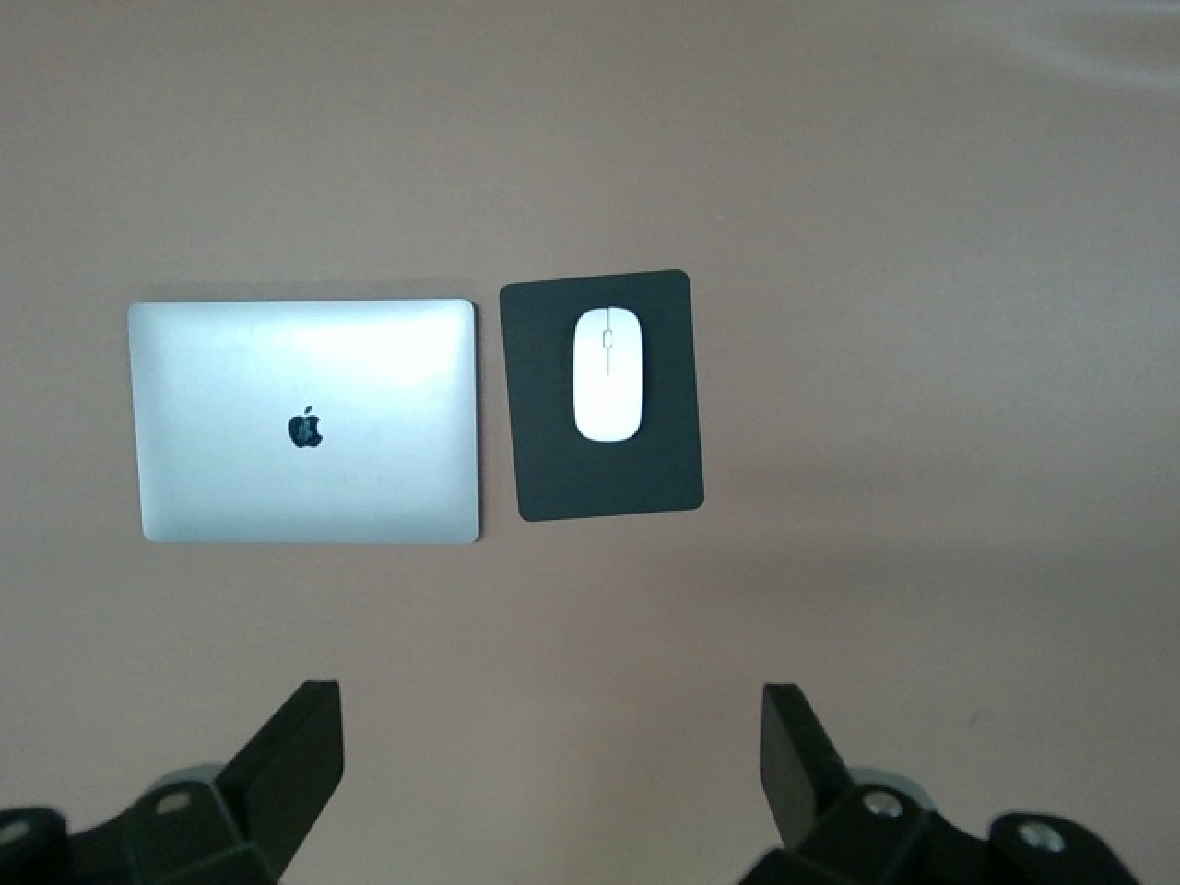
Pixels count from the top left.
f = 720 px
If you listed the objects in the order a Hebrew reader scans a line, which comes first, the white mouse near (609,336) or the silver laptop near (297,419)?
the white mouse
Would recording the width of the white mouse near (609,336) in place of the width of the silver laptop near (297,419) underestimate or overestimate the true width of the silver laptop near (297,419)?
underestimate
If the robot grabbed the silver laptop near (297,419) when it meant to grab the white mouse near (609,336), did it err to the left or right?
left
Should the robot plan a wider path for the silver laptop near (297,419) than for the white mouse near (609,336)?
yes
